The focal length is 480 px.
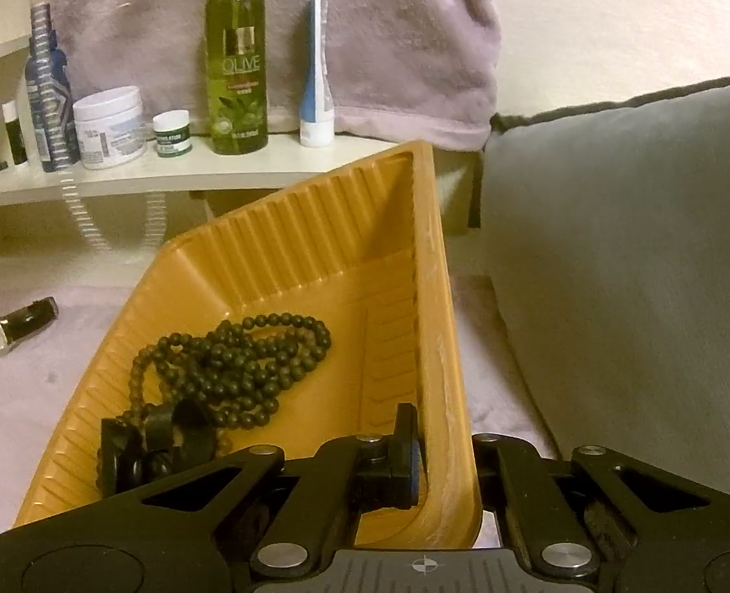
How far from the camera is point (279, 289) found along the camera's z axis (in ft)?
1.135

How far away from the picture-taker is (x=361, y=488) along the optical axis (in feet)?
0.280

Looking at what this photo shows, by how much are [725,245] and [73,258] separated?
0.531m

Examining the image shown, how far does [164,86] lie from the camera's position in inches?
14.51

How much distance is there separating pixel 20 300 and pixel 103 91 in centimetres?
20.5

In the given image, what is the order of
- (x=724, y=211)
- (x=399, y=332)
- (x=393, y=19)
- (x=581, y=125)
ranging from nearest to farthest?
(x=724, y=211) → (x=399, y=332) → (x=581, y=125) → (x=393, y=19)

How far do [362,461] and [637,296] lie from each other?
0.170 m

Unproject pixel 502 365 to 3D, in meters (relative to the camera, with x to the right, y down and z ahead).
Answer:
(0.090, 0.045, 0.306)

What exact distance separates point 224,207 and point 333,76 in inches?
5.40

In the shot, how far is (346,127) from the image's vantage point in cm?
38.6

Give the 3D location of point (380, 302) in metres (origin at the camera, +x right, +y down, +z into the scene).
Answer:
(0.009, 0.003, 0.268)

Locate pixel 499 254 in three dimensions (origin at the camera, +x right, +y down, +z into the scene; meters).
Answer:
(0.093, -0.029, 0.324)

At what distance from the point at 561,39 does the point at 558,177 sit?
206 millimetres

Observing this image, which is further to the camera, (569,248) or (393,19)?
(393,19)

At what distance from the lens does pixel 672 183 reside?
0.188m

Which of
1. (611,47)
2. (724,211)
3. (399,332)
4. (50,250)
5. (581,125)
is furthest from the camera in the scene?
(50,250)

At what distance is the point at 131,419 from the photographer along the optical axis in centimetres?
20.5

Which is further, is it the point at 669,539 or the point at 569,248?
the point at 569,248

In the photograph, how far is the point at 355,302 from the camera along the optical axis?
0.290 meters

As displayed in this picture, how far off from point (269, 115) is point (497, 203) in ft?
0.669

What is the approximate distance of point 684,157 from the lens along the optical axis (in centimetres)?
18.3

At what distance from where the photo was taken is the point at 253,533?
0.236 ft

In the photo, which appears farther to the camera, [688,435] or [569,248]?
[569,248]
